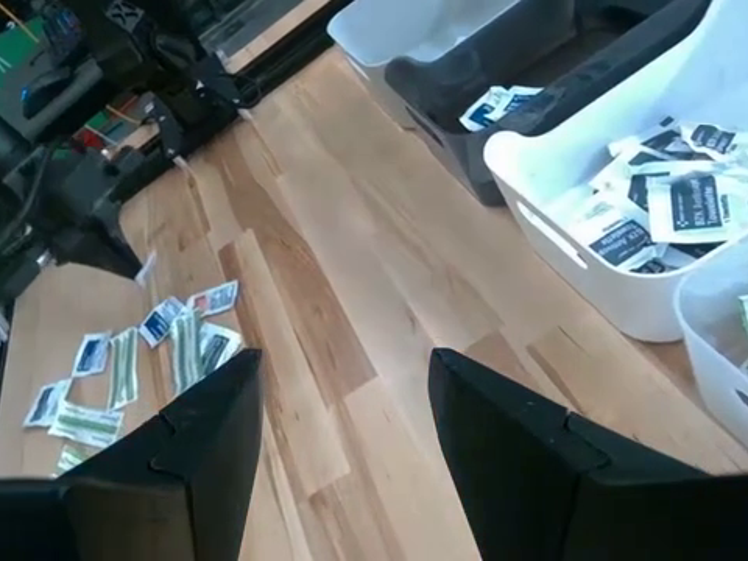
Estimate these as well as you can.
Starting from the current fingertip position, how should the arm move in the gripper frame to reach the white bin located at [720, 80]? 25.6 cm to the right, 6.3 cm up, 25.0 cm forward.
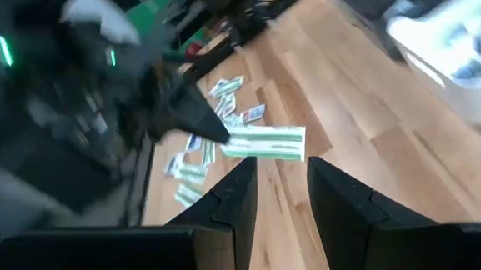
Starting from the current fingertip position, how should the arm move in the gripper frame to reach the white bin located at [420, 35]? 18.2 cm to the right, 3.7 cm up, 24.1 cm forward.
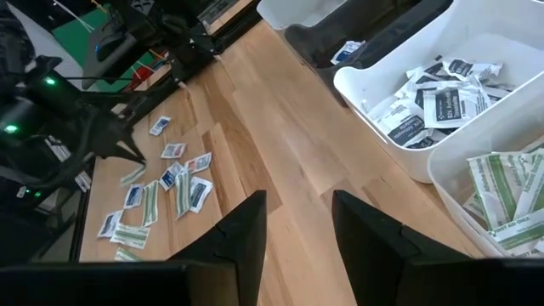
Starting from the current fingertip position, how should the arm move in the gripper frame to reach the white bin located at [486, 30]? 22.4 cm to the right, 7.7 cm up, 23.9 cm forward.
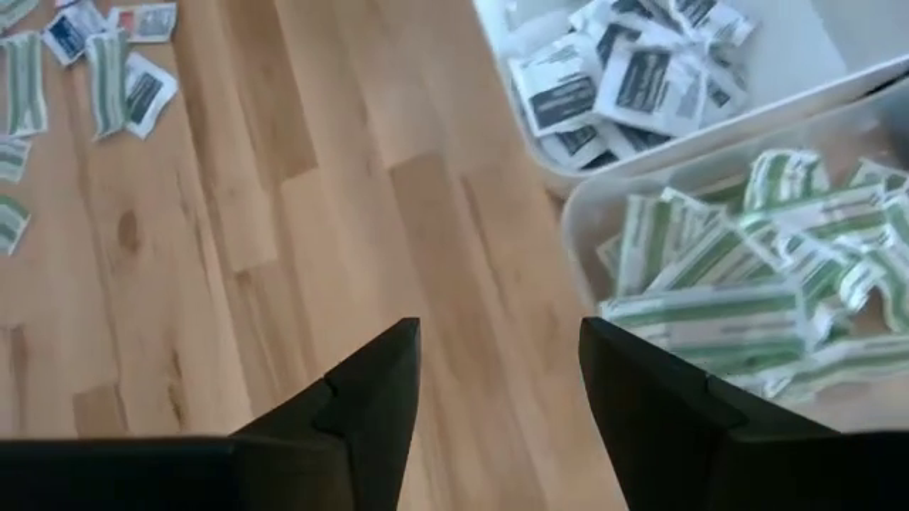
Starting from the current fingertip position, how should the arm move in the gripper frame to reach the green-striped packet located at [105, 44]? 28.9 cm to the left, 8.4 cm up, 29.1 cm forward.
